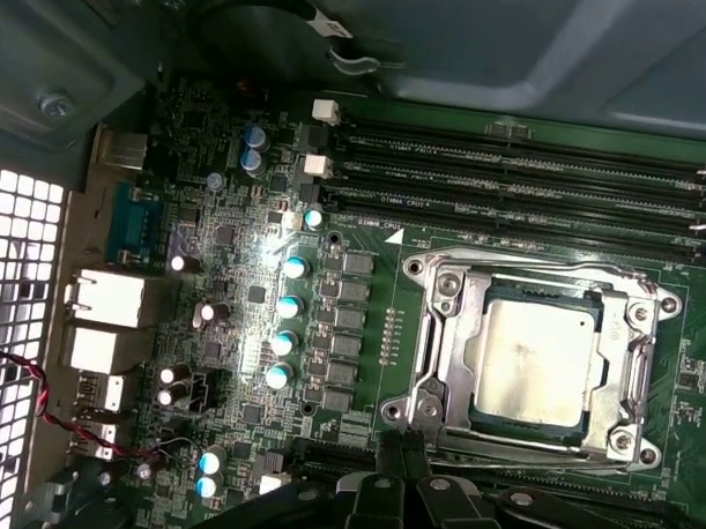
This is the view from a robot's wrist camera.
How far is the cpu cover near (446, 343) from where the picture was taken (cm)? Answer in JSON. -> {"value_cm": 16.7}
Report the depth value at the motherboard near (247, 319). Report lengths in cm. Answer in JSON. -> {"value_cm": 17.8}
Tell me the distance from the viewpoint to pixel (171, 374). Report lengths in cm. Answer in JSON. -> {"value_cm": 16.6}
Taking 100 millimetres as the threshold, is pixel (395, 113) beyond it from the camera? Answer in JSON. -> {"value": true}
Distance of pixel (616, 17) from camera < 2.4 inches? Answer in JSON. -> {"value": false}
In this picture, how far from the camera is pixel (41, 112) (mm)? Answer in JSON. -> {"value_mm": 114}
